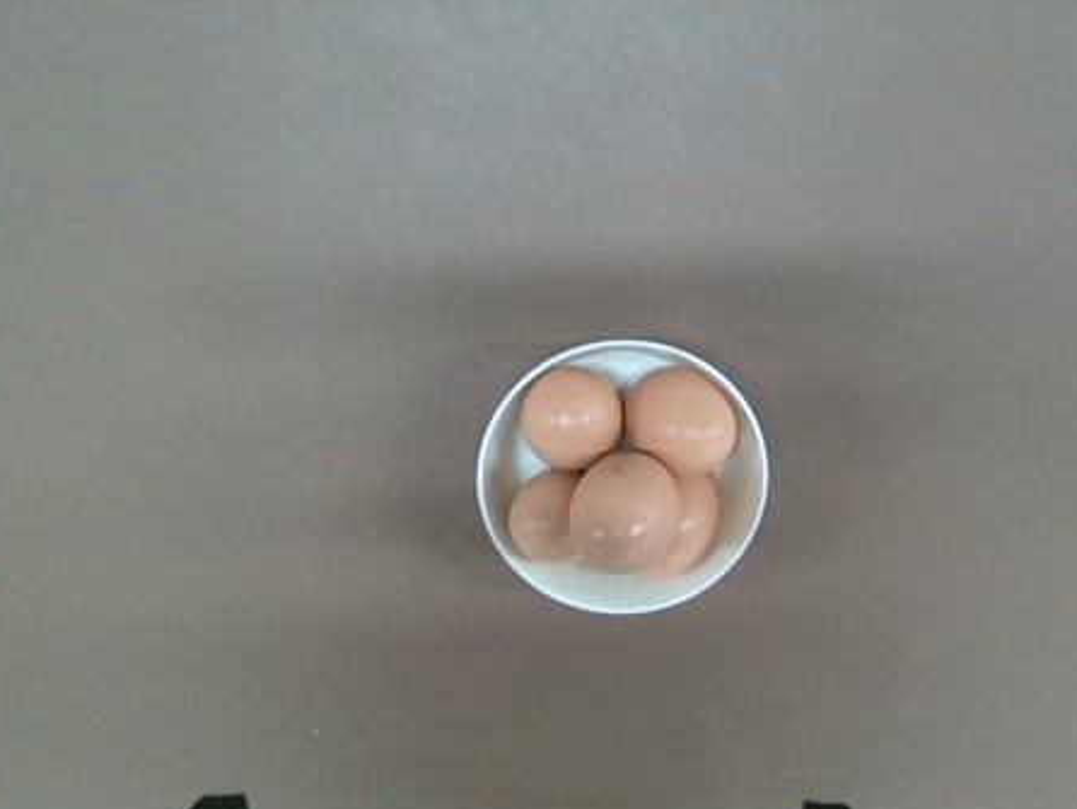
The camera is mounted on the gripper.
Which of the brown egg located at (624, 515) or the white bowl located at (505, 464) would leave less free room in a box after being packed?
The white bowl.
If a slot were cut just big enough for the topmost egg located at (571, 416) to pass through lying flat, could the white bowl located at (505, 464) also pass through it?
No.
